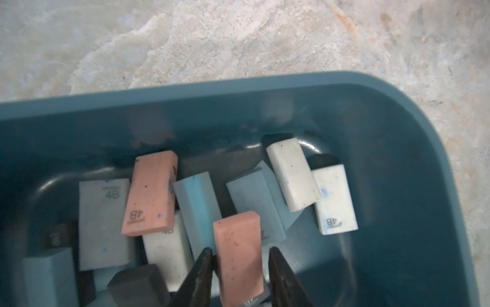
If the arm must stay on the far side of the white eraser seen at <335, 214> from the pink eraser seen at <150, 206>, which side of the white eraser seen at <335, 214> should it be on, right or left?
Right.

Interpolating halfway from the blue eraser seen at <194, 191> toward the white eraser seen at <335, 214>, is the new point to the left or right of where you started?
Right.

The pink eraser seen at <150, 206> gets reached by a sideways scan starting at the image centre if the scan goes which way, right or left?
Left.

